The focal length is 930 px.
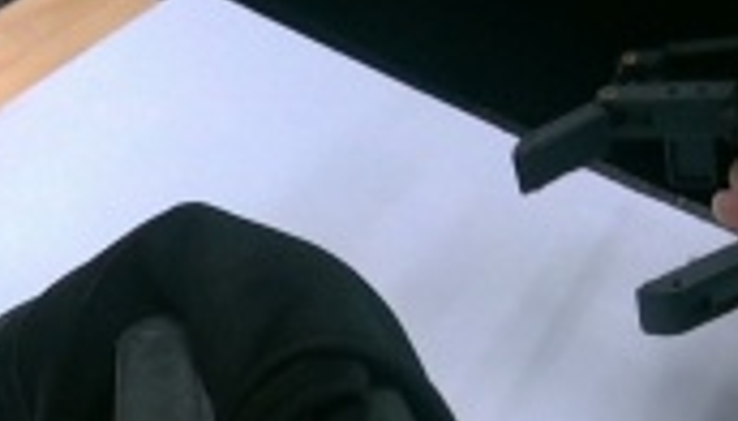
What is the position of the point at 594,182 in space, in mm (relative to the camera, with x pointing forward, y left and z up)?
(609, -130, 14)

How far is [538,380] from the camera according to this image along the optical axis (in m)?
0.488

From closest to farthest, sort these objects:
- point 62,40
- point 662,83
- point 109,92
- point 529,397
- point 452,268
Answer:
point 662,83, point 529,397, point 452,268, point 109,92, point 62,40

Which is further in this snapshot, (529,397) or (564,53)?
(564,53)

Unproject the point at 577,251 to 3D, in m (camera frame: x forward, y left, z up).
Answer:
(0.562, -0.113, -0.025)

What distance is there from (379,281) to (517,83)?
0.940 m

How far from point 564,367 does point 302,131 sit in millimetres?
212

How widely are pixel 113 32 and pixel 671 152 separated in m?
0.377

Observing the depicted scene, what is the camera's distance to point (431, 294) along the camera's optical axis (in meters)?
0.515

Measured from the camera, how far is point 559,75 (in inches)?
54.04

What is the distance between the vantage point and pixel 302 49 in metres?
0.654

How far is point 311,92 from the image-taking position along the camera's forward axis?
0.622 meters

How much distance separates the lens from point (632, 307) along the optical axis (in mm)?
539

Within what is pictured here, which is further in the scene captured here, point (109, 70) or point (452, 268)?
point (109, 70)

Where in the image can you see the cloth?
[216,272]

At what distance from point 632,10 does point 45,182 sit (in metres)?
0.937

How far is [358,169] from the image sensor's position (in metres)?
0.576

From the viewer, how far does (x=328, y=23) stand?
1534 mm
